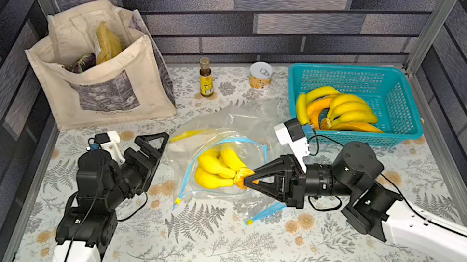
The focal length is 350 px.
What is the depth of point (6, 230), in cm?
88.2
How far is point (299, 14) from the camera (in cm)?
111.9
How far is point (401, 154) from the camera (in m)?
1.010
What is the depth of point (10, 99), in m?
0.895
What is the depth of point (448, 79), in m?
1.074
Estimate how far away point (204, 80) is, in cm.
108.8
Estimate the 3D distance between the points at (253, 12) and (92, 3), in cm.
48.8
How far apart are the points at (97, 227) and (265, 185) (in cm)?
30.0
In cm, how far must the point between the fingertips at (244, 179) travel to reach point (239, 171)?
1.8
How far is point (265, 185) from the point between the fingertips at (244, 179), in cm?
4.4
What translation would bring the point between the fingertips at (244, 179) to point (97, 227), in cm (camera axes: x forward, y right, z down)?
-7.1, -24.4, 6.2
